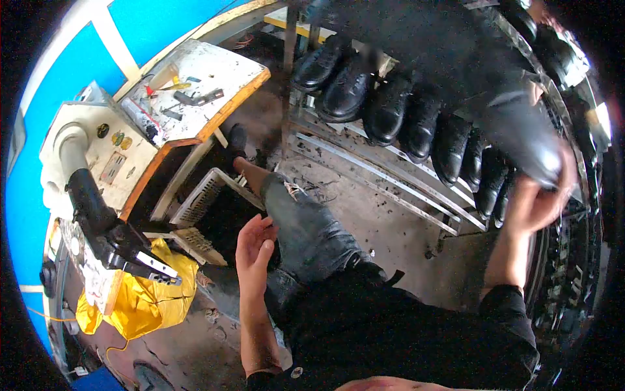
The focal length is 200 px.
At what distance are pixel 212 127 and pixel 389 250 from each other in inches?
46.91

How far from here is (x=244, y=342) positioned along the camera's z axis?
0.335 metres

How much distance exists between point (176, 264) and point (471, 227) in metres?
1.788

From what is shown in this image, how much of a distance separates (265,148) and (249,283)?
1024 mm

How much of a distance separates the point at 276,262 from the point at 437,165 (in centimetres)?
53.5

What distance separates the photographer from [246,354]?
1.079 feet

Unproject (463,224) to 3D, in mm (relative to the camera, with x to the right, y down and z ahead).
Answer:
(936, 172, 973)

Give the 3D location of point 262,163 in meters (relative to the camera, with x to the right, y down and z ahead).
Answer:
(-0.325, -0.218, 1.245)

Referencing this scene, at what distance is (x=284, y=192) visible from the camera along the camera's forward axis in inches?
26.04

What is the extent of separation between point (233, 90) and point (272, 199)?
37.2 cm

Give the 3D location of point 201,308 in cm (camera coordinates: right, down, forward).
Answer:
(-69.5, 70.0, 95.8)

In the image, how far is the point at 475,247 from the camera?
922 mm

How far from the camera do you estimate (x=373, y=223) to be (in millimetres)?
1212

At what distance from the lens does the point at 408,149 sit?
47.5 cm

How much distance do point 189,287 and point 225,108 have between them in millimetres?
1045

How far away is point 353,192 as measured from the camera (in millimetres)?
1259

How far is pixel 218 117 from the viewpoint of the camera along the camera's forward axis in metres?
0.455

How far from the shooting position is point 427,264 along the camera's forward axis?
115.8 centimetres
